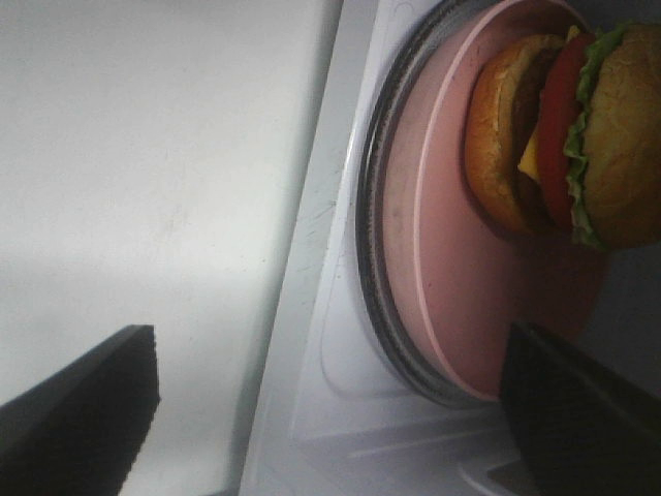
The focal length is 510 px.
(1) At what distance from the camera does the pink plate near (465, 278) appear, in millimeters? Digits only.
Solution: 280
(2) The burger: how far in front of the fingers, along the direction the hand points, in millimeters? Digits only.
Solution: 114
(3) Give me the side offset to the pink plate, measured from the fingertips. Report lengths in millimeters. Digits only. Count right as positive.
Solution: +76
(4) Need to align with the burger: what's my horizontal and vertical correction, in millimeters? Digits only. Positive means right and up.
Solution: [+100, +28]
